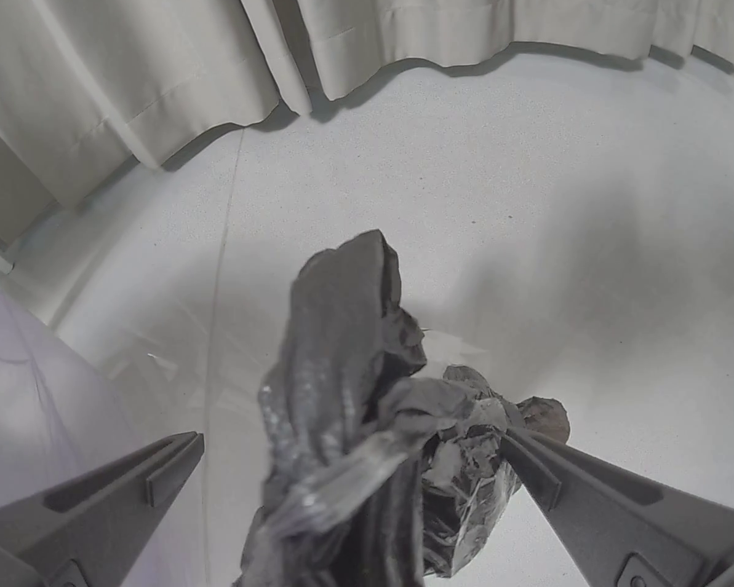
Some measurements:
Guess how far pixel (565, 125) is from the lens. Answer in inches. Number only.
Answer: 12.3
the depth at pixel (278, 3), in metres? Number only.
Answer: 0.254
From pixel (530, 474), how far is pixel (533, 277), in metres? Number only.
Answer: 0.175
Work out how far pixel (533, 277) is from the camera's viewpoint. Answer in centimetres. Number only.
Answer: 22.3
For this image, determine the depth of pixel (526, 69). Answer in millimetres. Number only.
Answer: 395
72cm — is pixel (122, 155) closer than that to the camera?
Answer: yes
